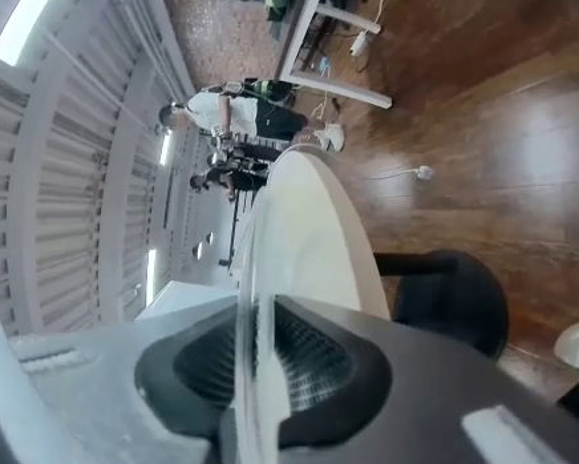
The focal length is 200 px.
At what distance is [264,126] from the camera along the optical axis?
1568 millimetres

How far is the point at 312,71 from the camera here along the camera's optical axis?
7.614 feet

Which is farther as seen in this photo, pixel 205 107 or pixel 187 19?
pixel 187 19

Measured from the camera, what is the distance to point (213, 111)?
4.340 feet

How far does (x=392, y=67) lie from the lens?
2.991ft

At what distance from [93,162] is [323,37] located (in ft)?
11.502

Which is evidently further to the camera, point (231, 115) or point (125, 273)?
point (125, 273)

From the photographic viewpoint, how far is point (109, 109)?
5.816 ft

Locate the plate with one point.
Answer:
(295, 225)

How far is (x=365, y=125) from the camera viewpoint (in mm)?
1258

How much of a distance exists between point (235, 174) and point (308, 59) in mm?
2153

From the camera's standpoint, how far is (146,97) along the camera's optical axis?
84.33 inches

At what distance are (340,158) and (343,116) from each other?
0.399 m

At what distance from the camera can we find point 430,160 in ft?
2.542

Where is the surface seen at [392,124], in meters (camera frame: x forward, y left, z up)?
(0.998, -0.609, 0.595)

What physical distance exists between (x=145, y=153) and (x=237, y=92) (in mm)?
2903

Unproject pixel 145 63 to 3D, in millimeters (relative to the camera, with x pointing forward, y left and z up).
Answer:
(1951, 2210, 2559)

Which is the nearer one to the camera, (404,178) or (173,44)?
(404,178)
